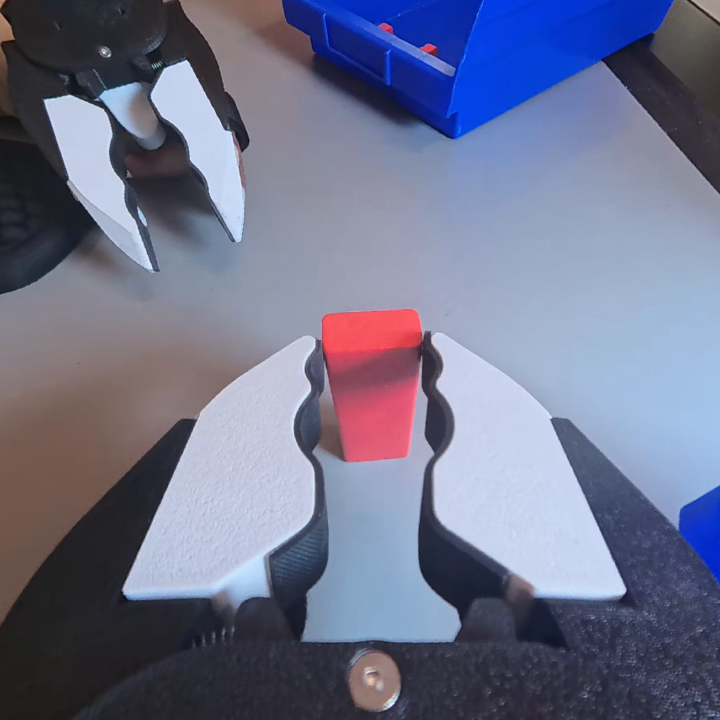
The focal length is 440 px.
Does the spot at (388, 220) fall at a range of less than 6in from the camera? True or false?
false

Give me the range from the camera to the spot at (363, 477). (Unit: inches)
7.9in

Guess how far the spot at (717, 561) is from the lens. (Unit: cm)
13.2cm

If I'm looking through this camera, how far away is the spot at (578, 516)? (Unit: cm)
7.1cm

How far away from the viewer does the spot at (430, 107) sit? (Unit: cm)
31.3cm

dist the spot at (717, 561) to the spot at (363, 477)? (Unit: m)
0.129m

